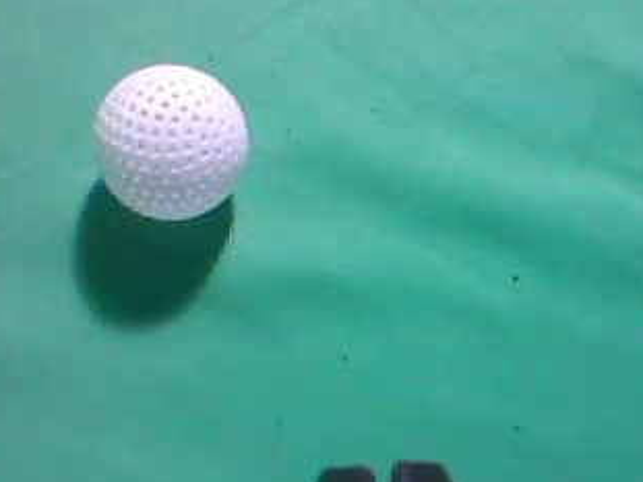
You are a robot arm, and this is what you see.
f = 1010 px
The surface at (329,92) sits 0.295 meters from the camera.
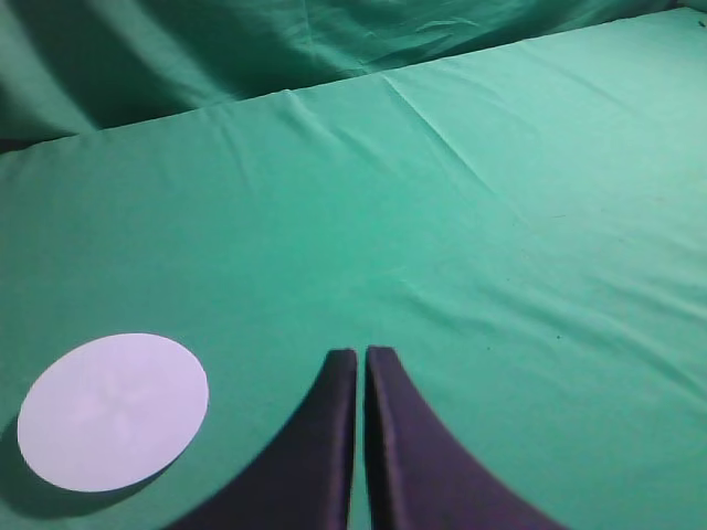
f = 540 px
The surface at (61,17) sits 0.589 meters from the camera.
